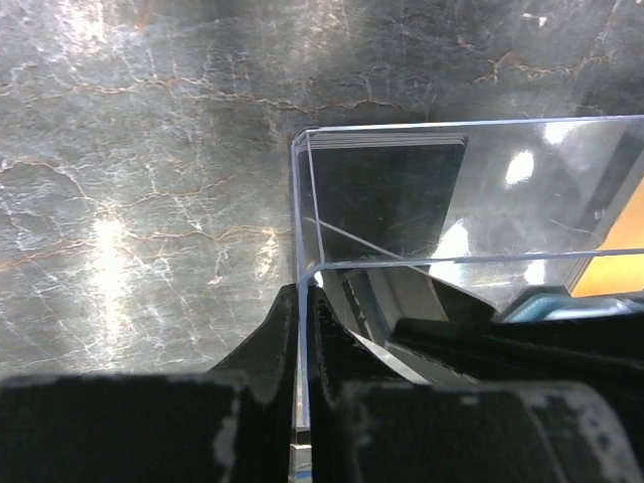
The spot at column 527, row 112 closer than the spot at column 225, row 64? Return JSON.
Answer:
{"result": false}
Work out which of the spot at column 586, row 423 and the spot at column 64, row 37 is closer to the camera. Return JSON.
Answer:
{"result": "spot at column 586, row 423"}
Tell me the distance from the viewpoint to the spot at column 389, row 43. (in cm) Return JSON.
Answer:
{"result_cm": 13.1}
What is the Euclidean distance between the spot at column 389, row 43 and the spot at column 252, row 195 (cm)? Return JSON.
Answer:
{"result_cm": 6.9}
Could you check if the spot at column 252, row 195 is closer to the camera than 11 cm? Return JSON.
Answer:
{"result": false}
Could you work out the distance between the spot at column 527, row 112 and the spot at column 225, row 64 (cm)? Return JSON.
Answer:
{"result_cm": 10.8}
